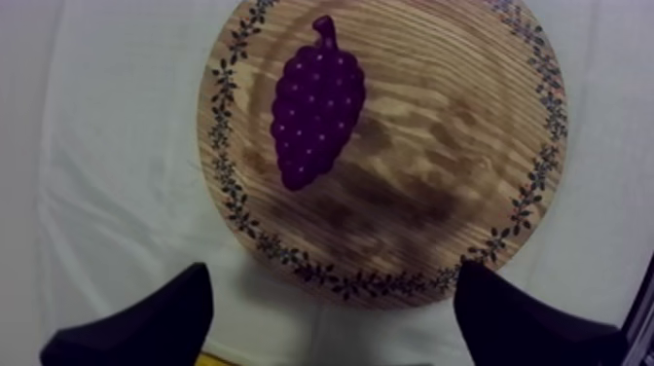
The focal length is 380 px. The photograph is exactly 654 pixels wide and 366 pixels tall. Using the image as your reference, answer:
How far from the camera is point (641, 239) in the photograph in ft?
0.89

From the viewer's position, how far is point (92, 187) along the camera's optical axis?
0.40 m

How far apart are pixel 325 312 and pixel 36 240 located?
44.0 centimetres

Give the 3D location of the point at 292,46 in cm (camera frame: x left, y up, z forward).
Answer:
(3.0, 12.5, 32.0)

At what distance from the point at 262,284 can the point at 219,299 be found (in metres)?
0.06

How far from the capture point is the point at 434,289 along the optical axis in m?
0.32

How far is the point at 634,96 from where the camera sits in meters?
0.26

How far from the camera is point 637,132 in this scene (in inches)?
10.20

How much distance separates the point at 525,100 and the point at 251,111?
0.791 ft

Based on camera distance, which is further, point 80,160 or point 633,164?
point 80,160

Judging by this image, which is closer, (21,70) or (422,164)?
(422,164)

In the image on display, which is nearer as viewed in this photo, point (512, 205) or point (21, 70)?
point (512, 205)

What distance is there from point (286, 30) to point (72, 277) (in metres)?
0.43

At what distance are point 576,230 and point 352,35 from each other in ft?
0.88

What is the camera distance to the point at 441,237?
1.041ft

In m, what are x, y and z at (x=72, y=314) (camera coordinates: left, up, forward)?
(0.380, -0.192, 0.445)

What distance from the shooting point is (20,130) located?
40.1cm

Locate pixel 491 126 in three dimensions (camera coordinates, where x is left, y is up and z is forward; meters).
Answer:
(-0.139, 0.051, 0.294)

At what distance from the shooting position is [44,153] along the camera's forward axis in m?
0.40

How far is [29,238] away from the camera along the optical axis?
435 mm

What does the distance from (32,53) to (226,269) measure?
0.41 meters
